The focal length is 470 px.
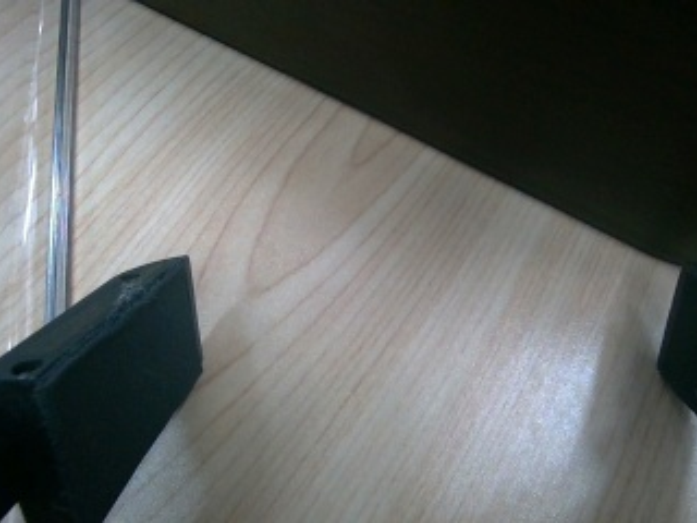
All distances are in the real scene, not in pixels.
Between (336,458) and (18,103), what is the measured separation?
0.400ft

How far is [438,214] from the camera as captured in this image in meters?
0.108

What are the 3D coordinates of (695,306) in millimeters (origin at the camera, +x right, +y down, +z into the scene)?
(56, 7, 72)

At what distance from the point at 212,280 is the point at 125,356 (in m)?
0.040

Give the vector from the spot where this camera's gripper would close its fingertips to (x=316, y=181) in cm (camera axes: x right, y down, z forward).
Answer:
(-2.6, -2.7, 0.2)

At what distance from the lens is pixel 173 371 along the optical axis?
0.256 ft

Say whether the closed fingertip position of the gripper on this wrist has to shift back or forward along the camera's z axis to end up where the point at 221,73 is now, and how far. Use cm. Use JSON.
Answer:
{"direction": "forward", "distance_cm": 1.9}

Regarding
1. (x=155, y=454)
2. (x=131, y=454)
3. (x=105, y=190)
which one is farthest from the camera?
(x=105, y=190)

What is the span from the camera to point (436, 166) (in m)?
0.114

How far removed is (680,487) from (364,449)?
58mm

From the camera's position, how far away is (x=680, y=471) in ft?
0.270

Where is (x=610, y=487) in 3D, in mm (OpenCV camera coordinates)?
(48, 41, 82)

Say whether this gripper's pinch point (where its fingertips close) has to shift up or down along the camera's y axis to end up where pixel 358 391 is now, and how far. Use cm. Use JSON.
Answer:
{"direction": "down", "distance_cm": 1.8}

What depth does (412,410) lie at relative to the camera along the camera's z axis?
9.1 cm

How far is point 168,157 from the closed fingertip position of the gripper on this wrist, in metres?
0.071

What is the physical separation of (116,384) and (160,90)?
0.300 feet

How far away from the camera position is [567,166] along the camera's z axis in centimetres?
9.3

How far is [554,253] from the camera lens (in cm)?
10.2

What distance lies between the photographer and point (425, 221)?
0.108 m

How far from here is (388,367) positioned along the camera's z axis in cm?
9.4

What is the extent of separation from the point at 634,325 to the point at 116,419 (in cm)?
9.6

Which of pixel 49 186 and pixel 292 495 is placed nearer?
pixel 292 495

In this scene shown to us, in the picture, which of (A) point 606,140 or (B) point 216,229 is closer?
(A) point 606,140

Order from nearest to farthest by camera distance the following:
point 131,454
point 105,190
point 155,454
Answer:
point 131,454 < point 155,454 < point 105,190

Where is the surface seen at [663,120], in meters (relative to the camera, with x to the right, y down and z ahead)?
(0.051, -0.023, 0.072)
